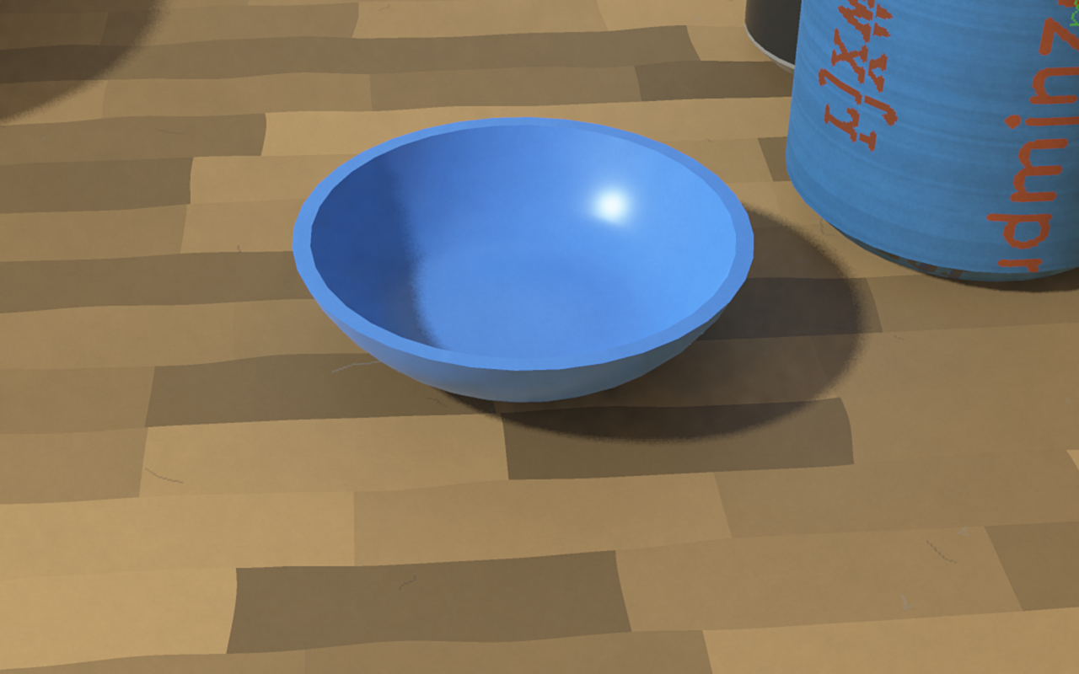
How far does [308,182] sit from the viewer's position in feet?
1.161

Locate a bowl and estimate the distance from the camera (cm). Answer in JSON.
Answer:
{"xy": [523, 255], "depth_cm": 32.6}

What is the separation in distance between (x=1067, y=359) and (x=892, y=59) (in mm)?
60

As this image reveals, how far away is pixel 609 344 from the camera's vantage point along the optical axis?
0.305 metres

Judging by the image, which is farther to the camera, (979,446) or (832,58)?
(832,58)

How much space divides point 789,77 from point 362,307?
13.2 centimetres

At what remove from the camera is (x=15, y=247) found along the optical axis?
1.096ft

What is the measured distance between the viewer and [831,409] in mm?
297

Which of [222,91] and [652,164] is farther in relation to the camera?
[222,91]

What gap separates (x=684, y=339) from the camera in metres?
0.281

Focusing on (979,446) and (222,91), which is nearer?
(979,446)

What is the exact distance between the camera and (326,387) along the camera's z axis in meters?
0.301

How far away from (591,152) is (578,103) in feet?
0.175

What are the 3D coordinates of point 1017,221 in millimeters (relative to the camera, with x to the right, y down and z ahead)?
(84, -20, 313)

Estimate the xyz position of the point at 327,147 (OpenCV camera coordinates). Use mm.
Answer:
(-43, -39, 365)

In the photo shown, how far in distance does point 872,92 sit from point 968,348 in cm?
4.8

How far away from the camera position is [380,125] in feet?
1.222

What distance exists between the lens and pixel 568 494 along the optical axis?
0.916 ft
